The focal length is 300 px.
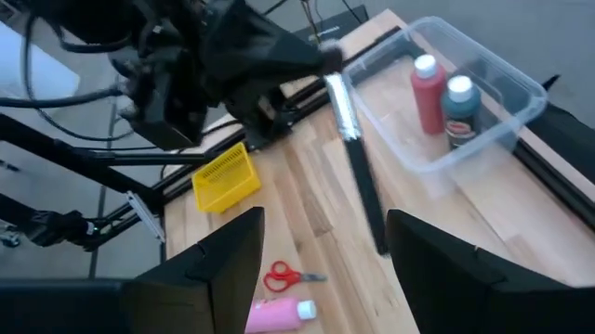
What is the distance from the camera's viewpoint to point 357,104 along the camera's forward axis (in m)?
0.49

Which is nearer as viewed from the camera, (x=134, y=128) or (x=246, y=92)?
(x=134, y=128)

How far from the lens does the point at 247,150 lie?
76.3 cm

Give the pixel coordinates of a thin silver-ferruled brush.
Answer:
(353, 158)

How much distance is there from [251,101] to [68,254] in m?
2.81

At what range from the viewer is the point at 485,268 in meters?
0.06

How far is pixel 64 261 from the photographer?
2.31 metres

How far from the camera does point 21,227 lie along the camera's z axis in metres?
0.76

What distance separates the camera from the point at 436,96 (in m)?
0.46

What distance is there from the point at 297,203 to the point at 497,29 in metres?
1.69

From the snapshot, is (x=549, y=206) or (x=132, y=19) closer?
(x=132, y=19)

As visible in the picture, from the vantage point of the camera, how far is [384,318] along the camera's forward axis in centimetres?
45.7

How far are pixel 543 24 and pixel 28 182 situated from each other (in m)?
4.51

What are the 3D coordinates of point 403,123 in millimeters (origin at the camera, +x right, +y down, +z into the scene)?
(210, -90, 602)

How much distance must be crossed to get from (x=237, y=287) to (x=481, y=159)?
1.690 feet

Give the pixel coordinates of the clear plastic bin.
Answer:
(483, 111)

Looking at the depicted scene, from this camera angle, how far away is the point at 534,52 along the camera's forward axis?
147.2cm

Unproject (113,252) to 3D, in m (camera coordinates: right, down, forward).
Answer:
(-1.214, 0.551, 1.970)
